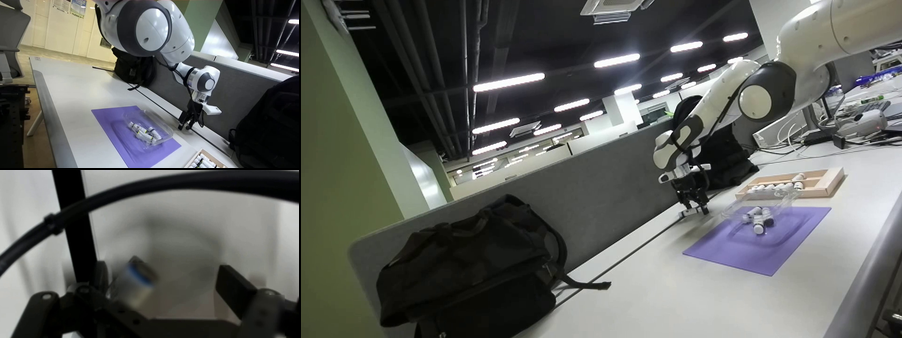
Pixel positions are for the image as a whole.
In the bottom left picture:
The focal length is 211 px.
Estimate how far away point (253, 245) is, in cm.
16.1
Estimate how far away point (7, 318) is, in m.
0.172
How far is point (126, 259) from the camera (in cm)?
16.1
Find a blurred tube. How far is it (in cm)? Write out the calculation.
Position in the image: (135, 283)
Endpoints: (118, 273), (148, 296)
Apparent size = sqrt((148 - 118)^2 + (296 - 273)^2) = 38 px
Real size ≈ 3.1 cm
Distance = focal length * real size / apparent size = 211 * 3.1 / 38 = 17.2 cm
